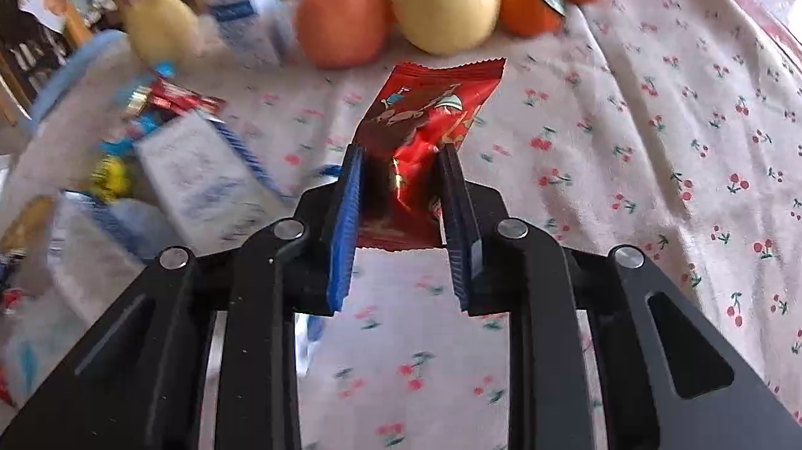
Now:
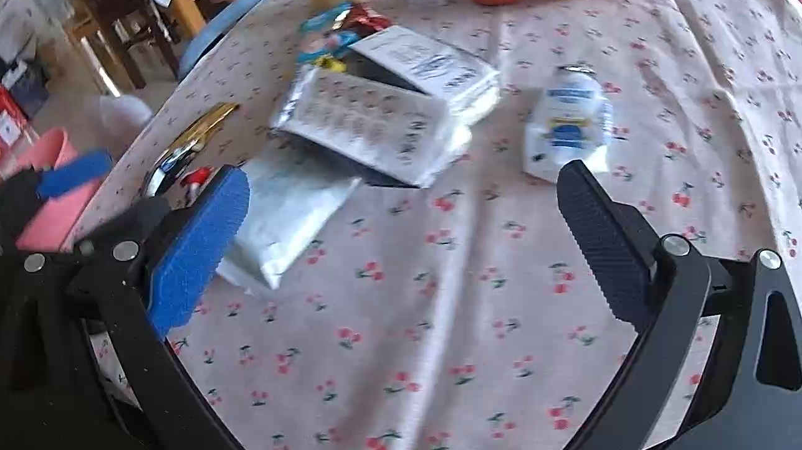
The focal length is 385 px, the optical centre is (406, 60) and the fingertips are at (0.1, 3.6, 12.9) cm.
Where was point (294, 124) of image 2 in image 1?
[59, 271]
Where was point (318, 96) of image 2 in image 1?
[77, 239]
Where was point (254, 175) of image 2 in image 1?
[44, 319]
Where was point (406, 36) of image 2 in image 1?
[198, 135]
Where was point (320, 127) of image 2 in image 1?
[79, 284]
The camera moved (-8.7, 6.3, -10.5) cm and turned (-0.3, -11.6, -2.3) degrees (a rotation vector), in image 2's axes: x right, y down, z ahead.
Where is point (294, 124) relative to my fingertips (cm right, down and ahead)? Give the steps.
Same point in image 1: (59, 271)
Lens distortion: too large to triangulate
Estimated depth ~ 26.1 cm
Right of the camera ~ -7.9 cm
Down from the camera ~ 4.5 cm
From the fingertips = (right, down, depth) - fingertips = (-7.9, 4.5, 26.1) - (0.1, 3.6, 12.9) = (-8.0, 0.9, 13.2) cm
Between the fingers? no
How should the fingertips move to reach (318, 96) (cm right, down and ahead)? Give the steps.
Same point in image 1: (77, 239)
Lens distortion: too large to triangulate
Estimated depth ~ 26.7 cm
Right of the camera = (x - centre x) * depth / focal length = (318 - 406) * 26.7 / 385 = -6.1 cm
Down from the camera = (y - centre y) * depth / focal length = (96 - 60) * 26.7 / 385 = 2.5 cm
From the fingertips = (right, down, depth) - fingertips = (-6.1, 2.5, 26.7) - (0.1, 3.6, 12.9) = (-6.2, -1.1, 13.8) cm
Between the fingers? no
